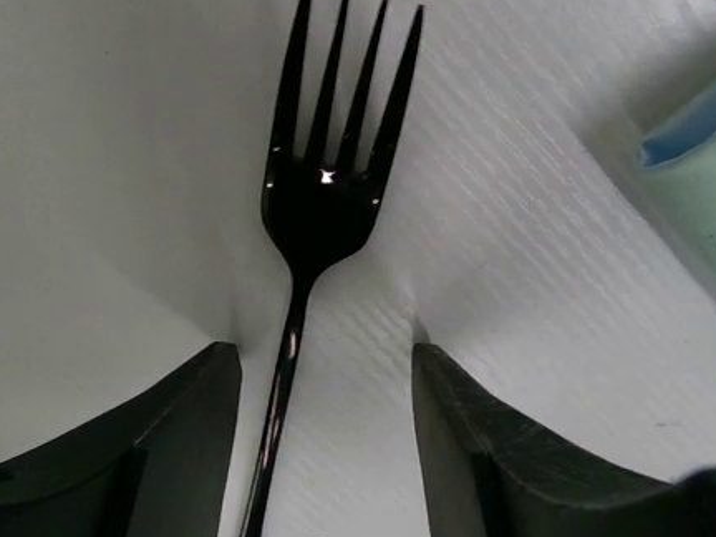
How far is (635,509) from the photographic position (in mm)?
42

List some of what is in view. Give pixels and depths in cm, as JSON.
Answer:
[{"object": "fork", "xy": [317, 211], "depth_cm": 13.0}]

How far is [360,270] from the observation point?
0.138 m

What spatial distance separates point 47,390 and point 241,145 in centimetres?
8.6

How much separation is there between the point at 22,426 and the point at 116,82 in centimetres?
10.1

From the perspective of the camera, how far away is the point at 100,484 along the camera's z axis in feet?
0.229

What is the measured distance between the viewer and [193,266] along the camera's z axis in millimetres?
140

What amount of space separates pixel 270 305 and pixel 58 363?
0.190ft

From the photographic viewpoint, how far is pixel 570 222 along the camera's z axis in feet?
0.425

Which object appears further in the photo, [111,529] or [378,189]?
[378,189]

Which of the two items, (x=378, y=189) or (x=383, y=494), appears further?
(x=383, y=494)

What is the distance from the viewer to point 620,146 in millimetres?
121

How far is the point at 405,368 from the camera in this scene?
150mm

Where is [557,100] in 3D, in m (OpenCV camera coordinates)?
(0.036, -0.030, 0.118)

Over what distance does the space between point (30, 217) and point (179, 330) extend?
40 millimetres

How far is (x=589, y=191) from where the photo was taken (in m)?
0.126

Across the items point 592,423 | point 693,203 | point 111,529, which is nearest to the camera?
point 111,529

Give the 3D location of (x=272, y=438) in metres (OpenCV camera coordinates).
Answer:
(-0.022, 0.043, 0.162)
